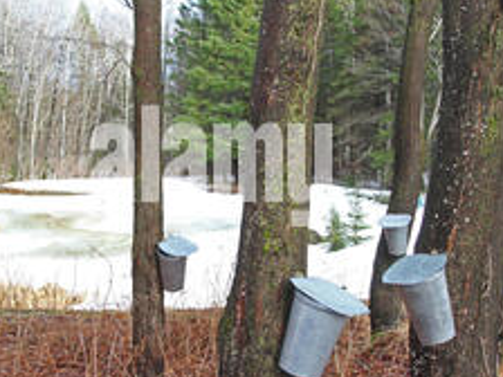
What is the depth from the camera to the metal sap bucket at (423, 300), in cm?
235.7
